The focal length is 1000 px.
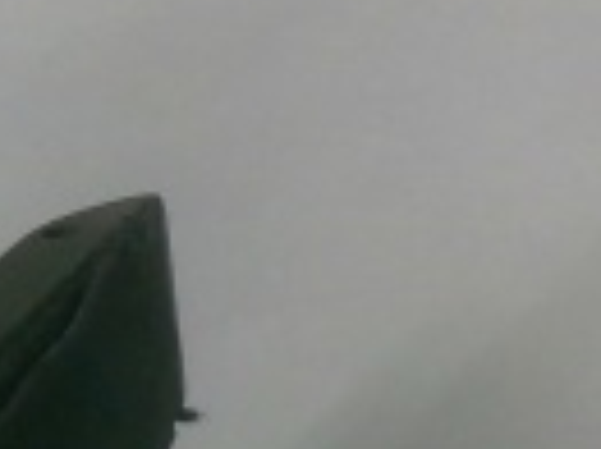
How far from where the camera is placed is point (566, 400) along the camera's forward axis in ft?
0.464

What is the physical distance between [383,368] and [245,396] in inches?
0.78

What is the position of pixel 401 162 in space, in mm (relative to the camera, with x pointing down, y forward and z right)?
(-10, 164, 17)

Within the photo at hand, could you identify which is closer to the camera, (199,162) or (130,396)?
(130,396)

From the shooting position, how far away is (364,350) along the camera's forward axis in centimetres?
14.8

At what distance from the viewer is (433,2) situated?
18.0 cm

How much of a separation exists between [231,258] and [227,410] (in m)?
0.024

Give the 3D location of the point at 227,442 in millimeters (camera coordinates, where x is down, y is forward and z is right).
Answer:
(30, 143, -9)

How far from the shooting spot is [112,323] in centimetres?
8.6

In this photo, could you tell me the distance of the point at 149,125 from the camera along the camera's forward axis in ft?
0.559

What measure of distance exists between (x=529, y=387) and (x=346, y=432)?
2.7 cm

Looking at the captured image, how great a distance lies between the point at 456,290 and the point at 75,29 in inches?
3.22

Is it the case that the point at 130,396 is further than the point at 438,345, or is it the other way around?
the point at 438,345

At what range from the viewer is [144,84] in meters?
0.175

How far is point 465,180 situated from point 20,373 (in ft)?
0.327

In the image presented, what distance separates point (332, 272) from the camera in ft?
0.508

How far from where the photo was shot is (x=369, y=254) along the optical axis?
0.156m

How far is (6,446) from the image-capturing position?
72 mm

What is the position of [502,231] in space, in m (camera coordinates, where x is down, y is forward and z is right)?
(0.001, 0.156, 0.032)

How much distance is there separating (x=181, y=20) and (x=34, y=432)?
4.62 inches
